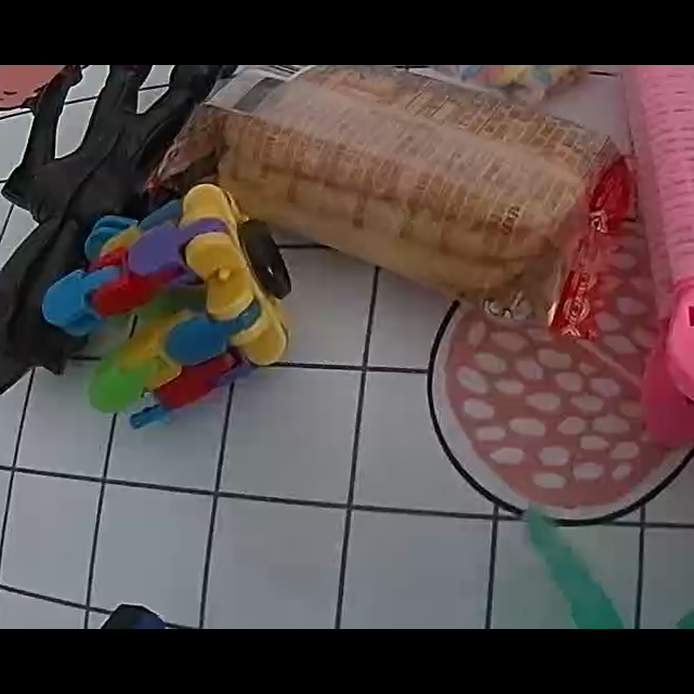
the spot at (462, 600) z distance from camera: 0.120 m
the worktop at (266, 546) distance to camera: 0.132 m
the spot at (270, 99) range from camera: 0.136 m
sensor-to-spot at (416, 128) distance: 0.129 m
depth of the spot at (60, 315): 0.119 m
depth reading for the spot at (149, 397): 0.137 m
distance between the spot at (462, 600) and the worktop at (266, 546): 0.041 m
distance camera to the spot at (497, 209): 0.118 m
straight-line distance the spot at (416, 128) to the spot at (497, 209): 0.026 m
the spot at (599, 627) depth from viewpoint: 0.112 m
